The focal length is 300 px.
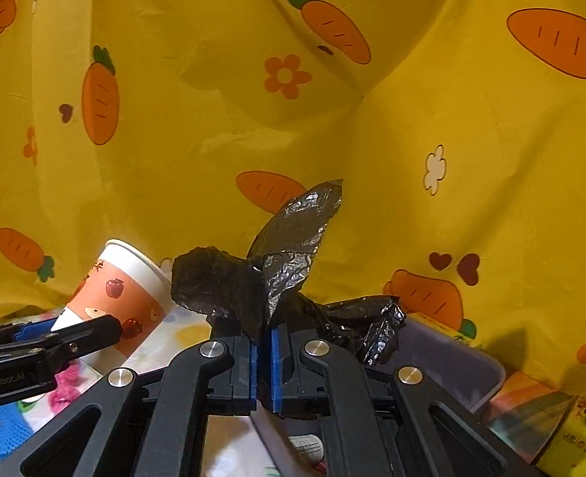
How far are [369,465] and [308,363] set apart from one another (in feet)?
0.12

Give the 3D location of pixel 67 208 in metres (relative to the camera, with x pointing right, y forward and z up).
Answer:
(-0.382, 0.401, 0.046)

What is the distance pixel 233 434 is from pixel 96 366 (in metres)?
0.19

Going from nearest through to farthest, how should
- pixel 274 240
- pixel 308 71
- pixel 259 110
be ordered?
1. pixel 274 240
2. pixel 308 71
3. pixel 259 110

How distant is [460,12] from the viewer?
0.864ft

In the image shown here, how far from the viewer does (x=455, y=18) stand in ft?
0.90

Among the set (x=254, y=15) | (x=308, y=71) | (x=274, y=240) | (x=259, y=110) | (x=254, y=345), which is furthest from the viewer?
(x=259, y=110)

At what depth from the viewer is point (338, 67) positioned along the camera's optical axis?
18.30 inches

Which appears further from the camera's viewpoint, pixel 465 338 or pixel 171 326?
pixel 171 326

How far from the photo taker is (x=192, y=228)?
1.695 feet

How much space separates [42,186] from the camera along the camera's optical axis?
40.4 cm

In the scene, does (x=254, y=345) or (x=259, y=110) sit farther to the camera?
(x=259, y=110)

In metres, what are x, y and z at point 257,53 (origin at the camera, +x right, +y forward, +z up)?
(-0.054, 0.436, 0.313)

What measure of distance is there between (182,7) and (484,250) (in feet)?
2.10

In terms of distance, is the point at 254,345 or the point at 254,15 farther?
the point at 254,15

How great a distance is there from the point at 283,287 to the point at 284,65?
18.22 inches

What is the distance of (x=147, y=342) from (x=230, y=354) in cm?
40.8

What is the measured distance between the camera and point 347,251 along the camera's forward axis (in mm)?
603

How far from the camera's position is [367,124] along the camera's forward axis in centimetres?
51.8

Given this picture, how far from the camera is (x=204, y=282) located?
0.10 meters

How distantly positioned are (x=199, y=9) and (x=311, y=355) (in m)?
0.56

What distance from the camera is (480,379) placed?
25.4 cm

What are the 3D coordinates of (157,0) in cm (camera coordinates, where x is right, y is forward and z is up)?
(-24.4, 38.6, 45.0)
